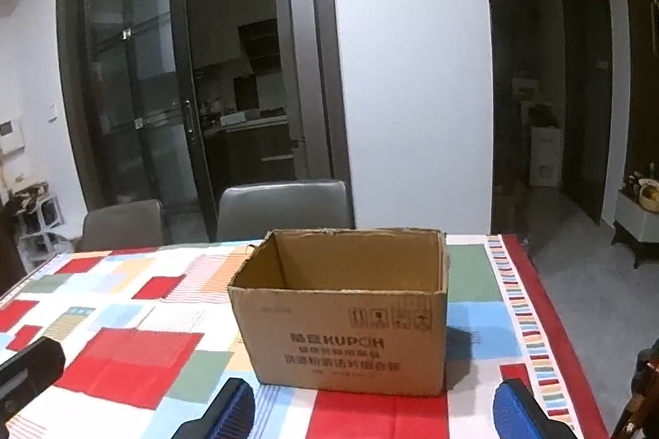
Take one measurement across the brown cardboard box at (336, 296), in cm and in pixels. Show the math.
Real size ≈ 20.3 cm
Opposite edges: (334, 389), (339, 230)
Size in the image = sqrt((339 - 334)^2 + (389 - 230)^2) = 159 px
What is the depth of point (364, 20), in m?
1.225
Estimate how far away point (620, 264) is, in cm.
205.5
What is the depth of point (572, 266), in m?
2.086
